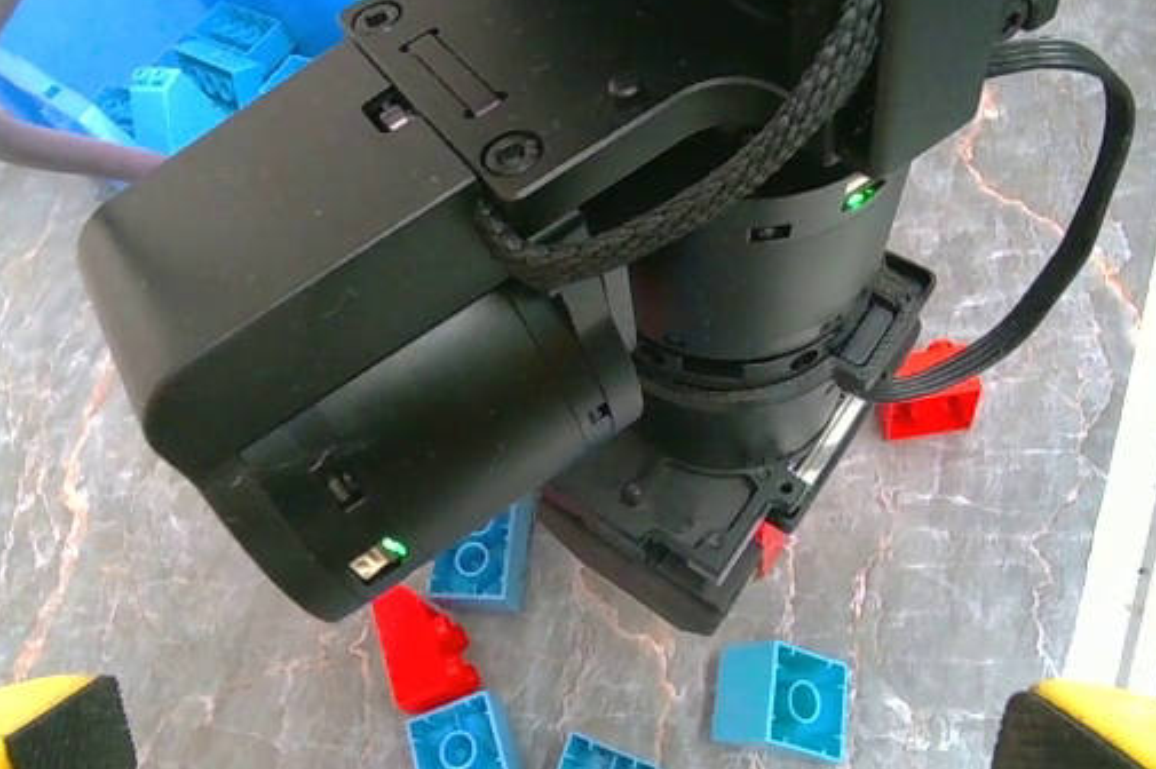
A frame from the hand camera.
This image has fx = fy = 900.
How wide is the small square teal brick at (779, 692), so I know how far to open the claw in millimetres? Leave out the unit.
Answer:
42
